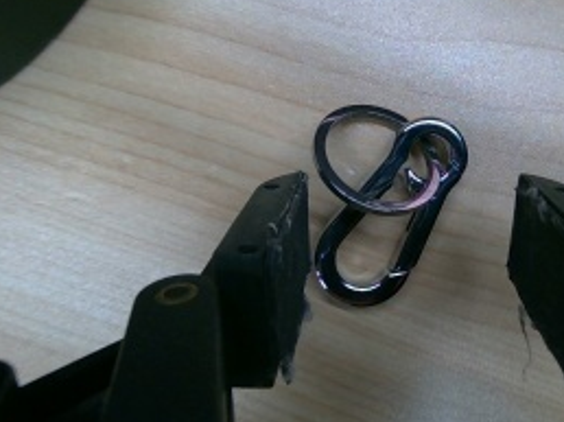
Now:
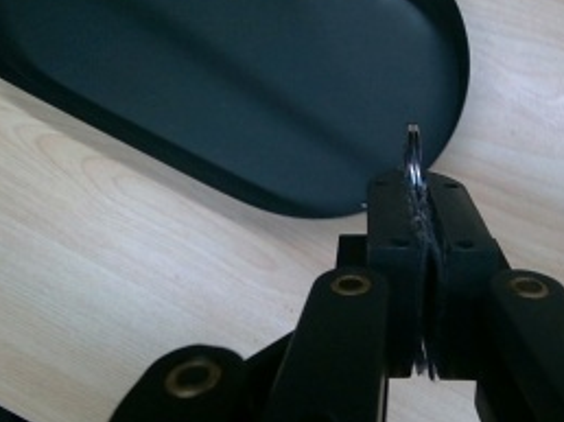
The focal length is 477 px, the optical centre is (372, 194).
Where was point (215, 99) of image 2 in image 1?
out of view
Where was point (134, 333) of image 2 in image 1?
out of view
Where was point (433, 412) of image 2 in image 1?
out of view
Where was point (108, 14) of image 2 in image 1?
out of view
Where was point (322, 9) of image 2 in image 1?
out of view
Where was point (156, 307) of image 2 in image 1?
out of view
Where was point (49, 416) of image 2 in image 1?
out of view
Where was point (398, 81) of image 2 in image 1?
out of view
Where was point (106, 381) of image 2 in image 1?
out of view
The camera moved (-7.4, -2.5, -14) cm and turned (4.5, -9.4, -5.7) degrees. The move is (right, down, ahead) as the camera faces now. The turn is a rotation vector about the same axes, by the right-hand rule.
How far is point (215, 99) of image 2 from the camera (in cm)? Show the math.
In image 1: out of view, so can't triangulate
Depth ≈ 26.5 cm
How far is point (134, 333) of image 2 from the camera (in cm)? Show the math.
In image 1: out of view, so can't triangulate
Depth ≈ 26.0 cm
